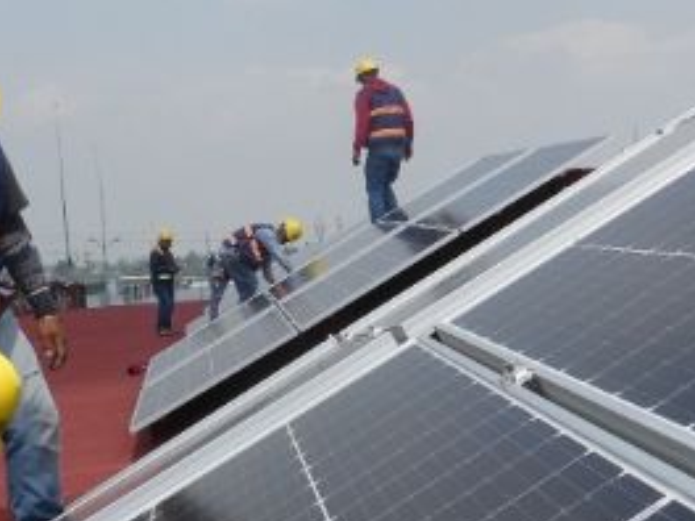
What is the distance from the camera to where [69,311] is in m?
38.5

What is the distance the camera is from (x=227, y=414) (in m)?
7.20

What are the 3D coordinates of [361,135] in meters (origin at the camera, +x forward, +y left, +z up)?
(18.38, -0.21, 1.61)

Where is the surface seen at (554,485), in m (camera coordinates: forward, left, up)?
(3.63, -0.53, -0.58)

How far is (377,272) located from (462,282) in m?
3.97

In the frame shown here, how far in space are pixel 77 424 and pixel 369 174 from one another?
18.4 feet

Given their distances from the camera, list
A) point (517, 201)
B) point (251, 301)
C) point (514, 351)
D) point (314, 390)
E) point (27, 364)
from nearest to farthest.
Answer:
point (514, 351)
point (314, 390)
point (27, 364)
point (517, 201)
point (251, 301)

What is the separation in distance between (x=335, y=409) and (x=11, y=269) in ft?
9.80

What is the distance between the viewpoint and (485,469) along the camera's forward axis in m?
4.07

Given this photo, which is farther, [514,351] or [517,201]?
[517,201]

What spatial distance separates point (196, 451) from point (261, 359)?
3.87 metres

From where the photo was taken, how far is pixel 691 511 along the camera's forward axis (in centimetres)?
300

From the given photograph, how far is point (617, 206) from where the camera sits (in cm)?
733

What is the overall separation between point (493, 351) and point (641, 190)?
237 centimetres

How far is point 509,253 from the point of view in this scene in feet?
25.3

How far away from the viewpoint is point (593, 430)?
3912mm

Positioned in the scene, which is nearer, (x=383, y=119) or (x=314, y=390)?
(x=314, y=390)

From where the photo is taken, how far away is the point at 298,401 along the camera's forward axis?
615 centimetres

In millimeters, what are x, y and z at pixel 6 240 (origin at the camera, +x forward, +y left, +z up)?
(8007, 1835, 109)

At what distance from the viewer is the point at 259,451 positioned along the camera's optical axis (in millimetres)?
5697

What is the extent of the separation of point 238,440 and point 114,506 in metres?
0.54

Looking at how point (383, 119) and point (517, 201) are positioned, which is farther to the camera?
point (383, 119)

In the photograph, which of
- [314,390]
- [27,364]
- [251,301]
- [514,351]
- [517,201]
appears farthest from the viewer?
[251,301]
